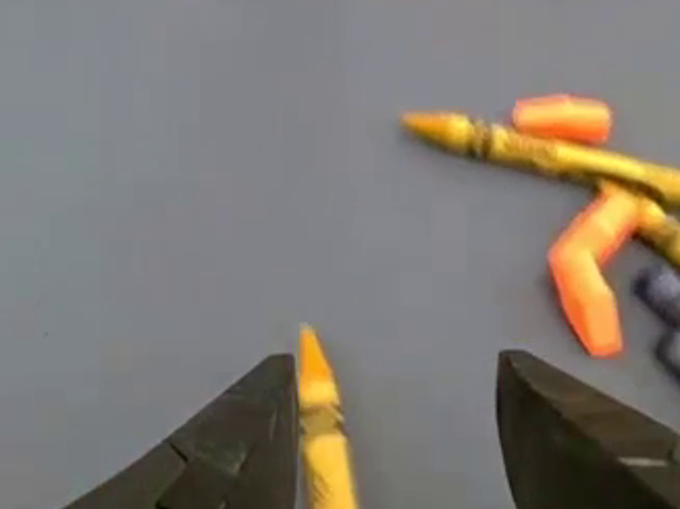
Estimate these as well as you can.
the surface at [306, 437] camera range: 13.7cm.
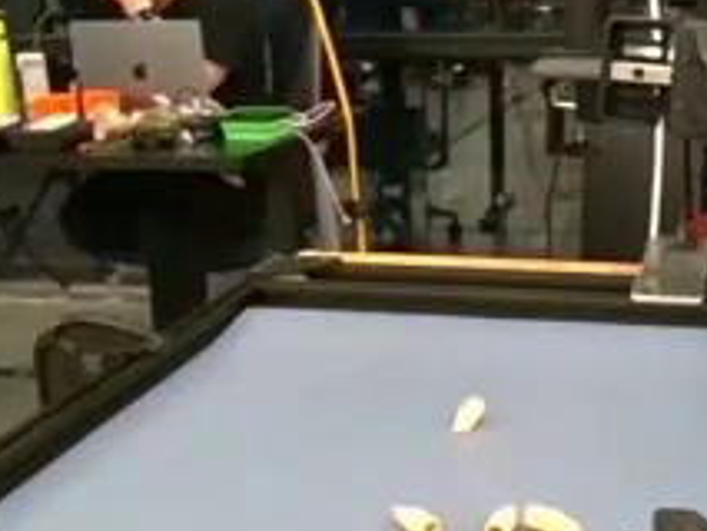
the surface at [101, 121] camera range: 231.6cm.
